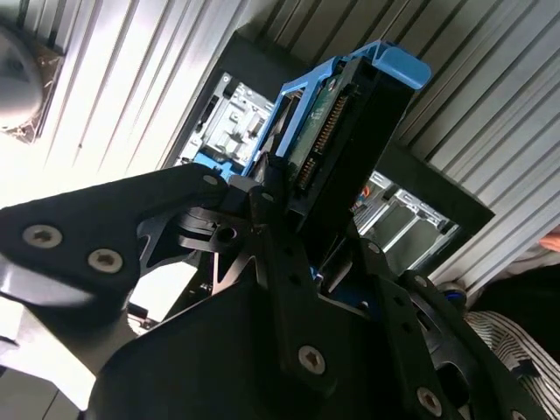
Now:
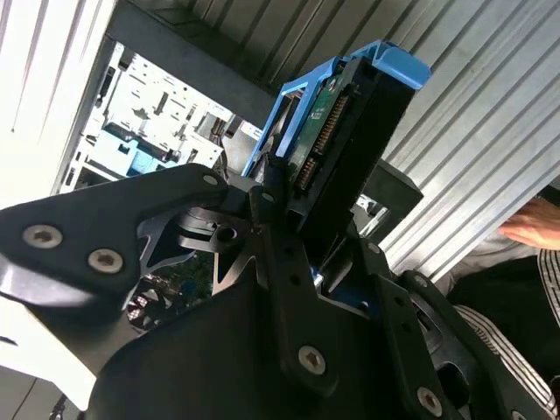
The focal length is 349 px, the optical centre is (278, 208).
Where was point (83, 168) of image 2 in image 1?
hidden
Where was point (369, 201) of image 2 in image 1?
[442, 219]
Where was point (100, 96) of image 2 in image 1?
[200, 122]
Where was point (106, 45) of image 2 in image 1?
[215, 76]
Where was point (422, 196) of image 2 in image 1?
[493, 214]
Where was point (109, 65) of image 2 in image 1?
[214, 93]
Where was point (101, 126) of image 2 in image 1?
[197, 149]
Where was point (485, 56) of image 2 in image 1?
[542, 77]
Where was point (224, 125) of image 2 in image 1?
hidden
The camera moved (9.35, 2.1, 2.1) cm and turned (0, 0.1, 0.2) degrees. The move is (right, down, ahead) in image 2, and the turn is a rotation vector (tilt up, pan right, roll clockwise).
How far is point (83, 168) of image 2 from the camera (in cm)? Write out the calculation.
In image 1: hidden, so can't triangulate
Estimated depth ≈ 38.1 cm
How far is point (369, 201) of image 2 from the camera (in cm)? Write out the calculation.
In image 1: (442, 219)
Lens distortion: small
With the camera's turn undone = (442, 219) rotated by (0, -0.1, -0.2) degrees = (441, 218)
Shift in x = 441 - 369 = 72 px
Pixels from centre = 441 - 278 = 163 px
Depth = (focal length * move right - pixels from centre * move ahead) / shift = (349 * 9.35 - 163 * 2.1) / 72 = (3263.15 - 342.3) / 72 = 2920.85 / 72 = 40.6 cm
